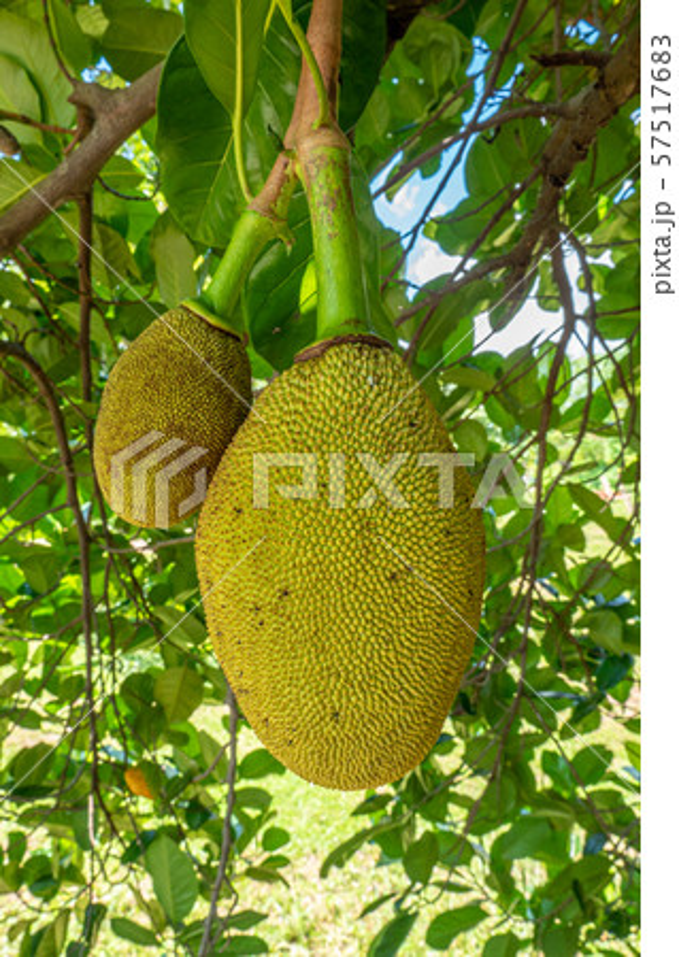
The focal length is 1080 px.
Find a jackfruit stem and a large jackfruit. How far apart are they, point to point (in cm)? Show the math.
Jackfruit stem: pixel (333, 234), depth ~ 83.2 cm
Large jackfruit: pixel (341, 566), depth ~ 78.0 cm
Gap in the image plane ~ 25.1 cm
Depth gap = 83.2 - 78.0 = 5.2 cm
Straight-line distance = sqrt(gap in the image plane**2 + depth gap**2) = sqrt(25.1**2 + 5.2**2) = 25.6 cm
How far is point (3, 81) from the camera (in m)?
1.24
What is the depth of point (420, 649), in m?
0.79
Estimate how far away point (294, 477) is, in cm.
80.4
